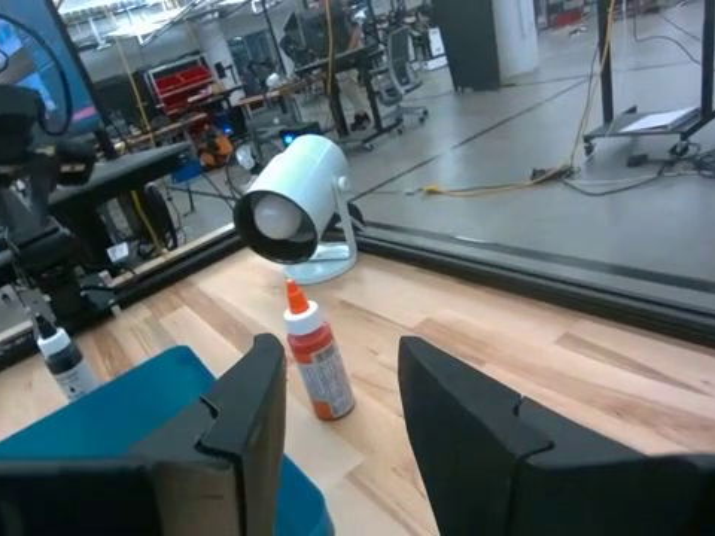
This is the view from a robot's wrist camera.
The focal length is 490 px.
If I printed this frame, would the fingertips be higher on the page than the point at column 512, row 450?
Yes.

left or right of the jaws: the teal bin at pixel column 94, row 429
From what I can see, left.

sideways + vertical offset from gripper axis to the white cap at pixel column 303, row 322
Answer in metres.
Move 0.006 m left and 0.106 m down.

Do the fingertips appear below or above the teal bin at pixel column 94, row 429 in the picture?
In the picture, the fingertips are above the teal bin at pixel column 94, row 429.

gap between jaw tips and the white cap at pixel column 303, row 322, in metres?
0.250 m, roughly.

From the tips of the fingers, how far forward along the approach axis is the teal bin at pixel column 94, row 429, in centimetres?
Still 25.0 cm.

